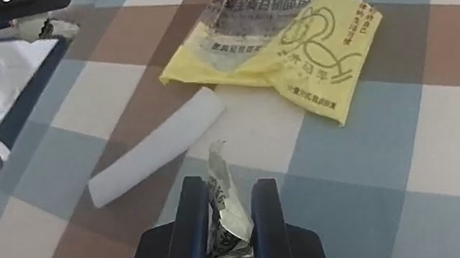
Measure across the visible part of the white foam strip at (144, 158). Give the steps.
Real size ≈ 10.0 cm
Opposite edges: (92, 202), (219, 98)
Size in the image = √((219 - 92)² + (202 - 98)²) = 164 px
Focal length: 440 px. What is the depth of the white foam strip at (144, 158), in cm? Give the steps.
Distance = focal length · real size / size in the image = 440 · 10.0 / 164 = 26.8 cm
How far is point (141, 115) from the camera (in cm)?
29.5
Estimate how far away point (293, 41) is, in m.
0.261
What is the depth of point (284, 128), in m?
0.248
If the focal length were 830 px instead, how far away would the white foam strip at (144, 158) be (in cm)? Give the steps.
Distance = focal length · real size / size in the image = 830 · 10.0 / 164 = 50.6 cm
